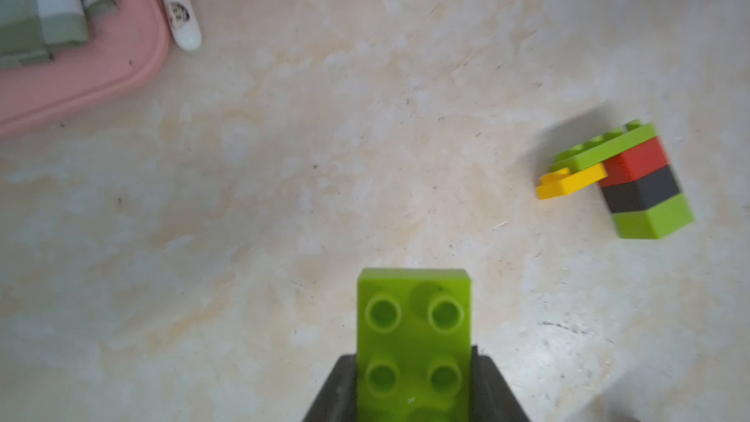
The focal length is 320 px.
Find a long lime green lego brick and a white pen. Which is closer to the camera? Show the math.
Long lime green lego brick: at (411, 303), depth ≈ 8.3 cm
White pen: at (179, 12), depth ≈ 19.6 cm
Comparison: 8.3 < 19.6
Closer: long lime green lego brick
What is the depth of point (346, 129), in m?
0.214
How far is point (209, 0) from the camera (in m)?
0.209
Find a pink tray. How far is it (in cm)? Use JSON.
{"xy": [49, 83], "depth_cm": 18.3}
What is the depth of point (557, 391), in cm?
21.2
